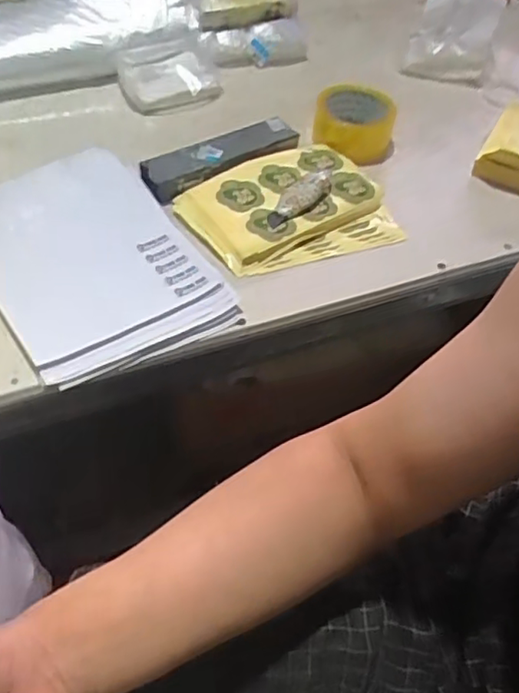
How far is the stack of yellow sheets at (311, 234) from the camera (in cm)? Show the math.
Opposite edges: (190, 230), (379, 186)
Real size ≈ 22.3 cm
Apparent size = √((379 − 190)² + (230 − 186)²) = 194 px
Focal length ≈ 610 px
Distance = focal length × real size / apparent size = 610 × 22.3 / 194 = 70.1 cm
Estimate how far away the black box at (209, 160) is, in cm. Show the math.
Opposite edges: (147, 185), (298, 134)
Real size ≈ 19.4 cm
Apparent size = √((298 − 147)² + (185 − 134)²) = 159 px
Distance = focal length × real size / apparent size = 610 × 19.4 / 159 = 74.4 cm
